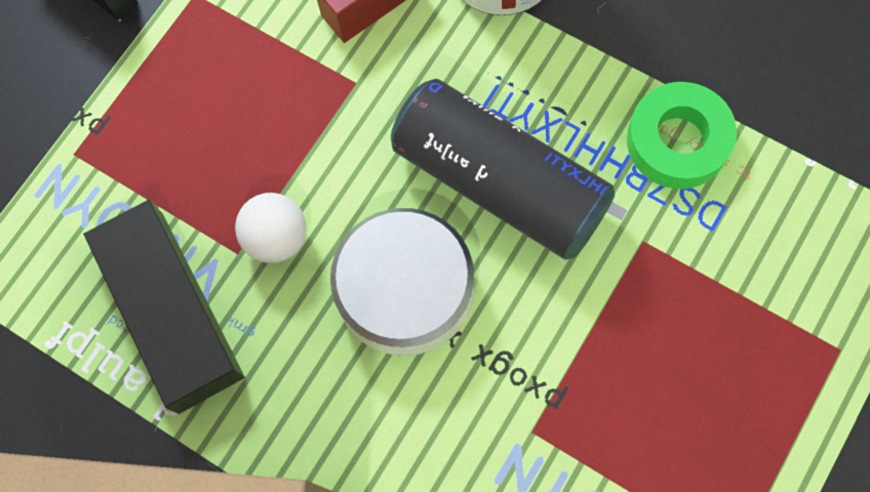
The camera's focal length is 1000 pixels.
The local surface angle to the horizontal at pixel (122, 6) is 90°.
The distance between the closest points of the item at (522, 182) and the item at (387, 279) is 2 cm.
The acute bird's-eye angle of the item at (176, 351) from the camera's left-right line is 61°.
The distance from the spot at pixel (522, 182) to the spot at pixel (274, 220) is 15 cm.
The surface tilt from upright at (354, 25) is 0°.
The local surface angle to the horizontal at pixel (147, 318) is 0°.
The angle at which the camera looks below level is 73°.
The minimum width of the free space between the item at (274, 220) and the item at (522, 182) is 7 cm.
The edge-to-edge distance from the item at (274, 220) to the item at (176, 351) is 4 cm.
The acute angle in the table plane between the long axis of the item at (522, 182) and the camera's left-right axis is 35°.
